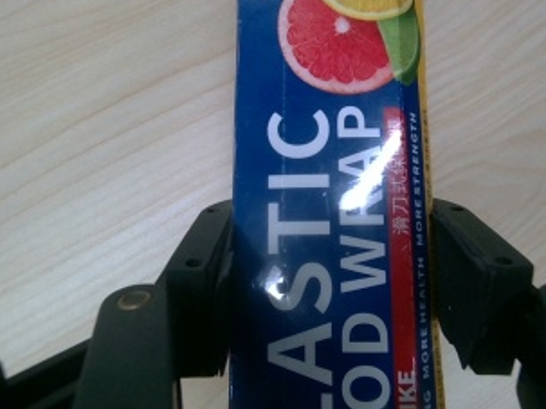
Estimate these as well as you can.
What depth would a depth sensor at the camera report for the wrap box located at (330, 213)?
89 mm
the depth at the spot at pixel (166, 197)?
182 mm
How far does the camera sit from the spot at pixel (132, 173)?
182 mm
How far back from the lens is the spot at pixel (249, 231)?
91 mm
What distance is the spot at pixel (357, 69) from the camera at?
96 mm
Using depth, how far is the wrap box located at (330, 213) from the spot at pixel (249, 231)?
19 mm
